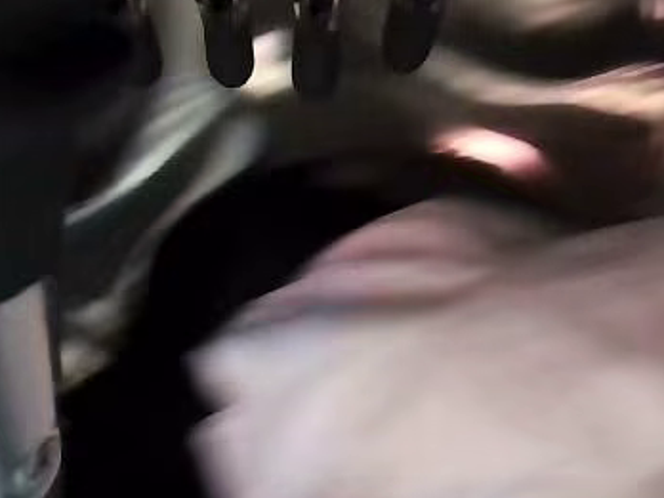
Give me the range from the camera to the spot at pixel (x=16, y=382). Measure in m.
0.067 m.

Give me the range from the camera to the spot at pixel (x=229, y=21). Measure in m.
0.141 m.

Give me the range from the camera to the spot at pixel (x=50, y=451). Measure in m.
0.078 m.

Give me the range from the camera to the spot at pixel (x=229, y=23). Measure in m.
0.141 m.

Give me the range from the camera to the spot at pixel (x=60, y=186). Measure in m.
0.058 m.

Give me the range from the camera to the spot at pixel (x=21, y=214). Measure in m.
0.055 m.

